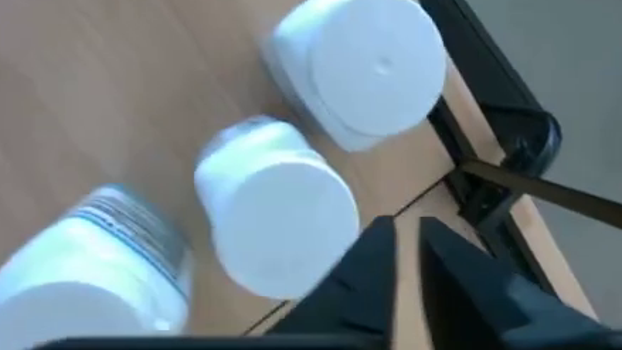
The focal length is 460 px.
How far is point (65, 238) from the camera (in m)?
0.123
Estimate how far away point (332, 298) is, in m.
0.068
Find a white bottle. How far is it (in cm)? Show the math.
Pixel: (276, 199)
Opposite edges: (217, 255), (323, 159)
Size in the image = √((323 − 217)² + (255 − 159)²) = 143 px
True size ≈ 3.7 cm
Depth = focal length × true size / size in the image = 460 × 3.7 / 143 = 11.9 cm
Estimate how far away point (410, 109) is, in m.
0.129
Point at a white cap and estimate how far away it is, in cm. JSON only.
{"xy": [55, 312], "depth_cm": 11.1}
